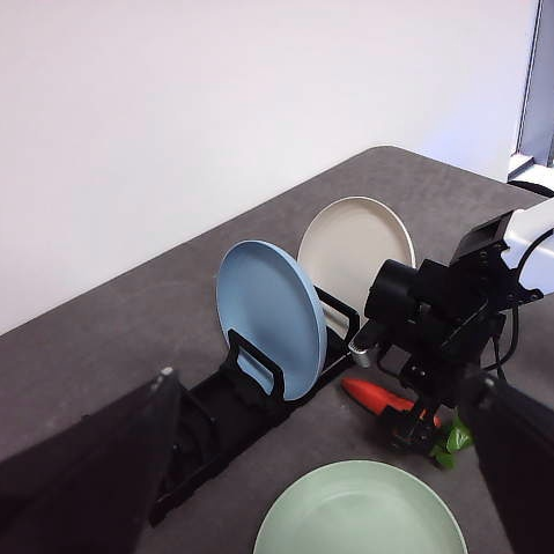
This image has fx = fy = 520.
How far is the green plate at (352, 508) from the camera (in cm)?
51.4
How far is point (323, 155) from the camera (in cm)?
114.2
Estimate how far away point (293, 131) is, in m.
1.050
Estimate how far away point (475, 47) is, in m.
1.373
